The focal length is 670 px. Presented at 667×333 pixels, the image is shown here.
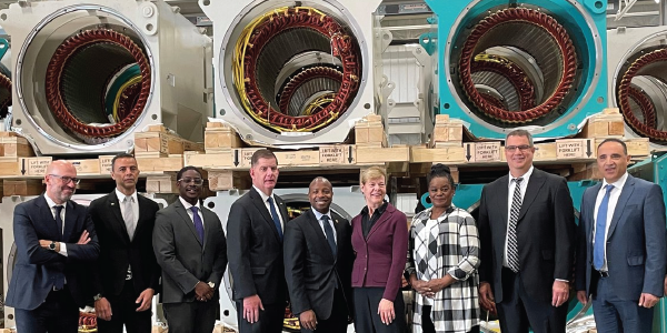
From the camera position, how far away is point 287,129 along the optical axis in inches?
194

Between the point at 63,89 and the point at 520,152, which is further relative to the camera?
the point at 63,89

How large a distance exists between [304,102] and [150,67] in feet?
8.40

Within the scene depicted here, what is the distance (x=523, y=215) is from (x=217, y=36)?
8.53 feet

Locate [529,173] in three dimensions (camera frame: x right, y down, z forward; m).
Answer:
(1.13, 0.04, 3.85)

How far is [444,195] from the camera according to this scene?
3.79 meters

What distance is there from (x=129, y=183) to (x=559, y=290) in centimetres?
267

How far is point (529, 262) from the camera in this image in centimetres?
373

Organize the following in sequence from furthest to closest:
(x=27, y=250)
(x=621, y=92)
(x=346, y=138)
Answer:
1. (x=621, y=92)
2. (x=346, y=138)
3. (x=27, y=250)

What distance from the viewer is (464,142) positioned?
486 cm

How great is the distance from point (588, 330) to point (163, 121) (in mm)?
3527

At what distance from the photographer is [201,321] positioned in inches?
162

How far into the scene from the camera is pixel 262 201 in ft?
13.4

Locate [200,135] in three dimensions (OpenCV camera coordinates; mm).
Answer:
(-1239, -285, 6234)

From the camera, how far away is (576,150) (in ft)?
15.1

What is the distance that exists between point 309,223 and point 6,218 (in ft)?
8.71

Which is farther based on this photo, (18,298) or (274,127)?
(274,127)

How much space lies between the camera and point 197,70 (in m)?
6.12

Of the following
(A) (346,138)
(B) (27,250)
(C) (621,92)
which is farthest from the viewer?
(C) (621,92)

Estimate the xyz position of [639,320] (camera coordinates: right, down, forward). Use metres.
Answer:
(1.66, 0.84, 3.63)

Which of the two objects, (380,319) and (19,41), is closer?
(380,319)

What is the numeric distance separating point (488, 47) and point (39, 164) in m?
3.85

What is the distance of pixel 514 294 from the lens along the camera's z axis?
150 inches
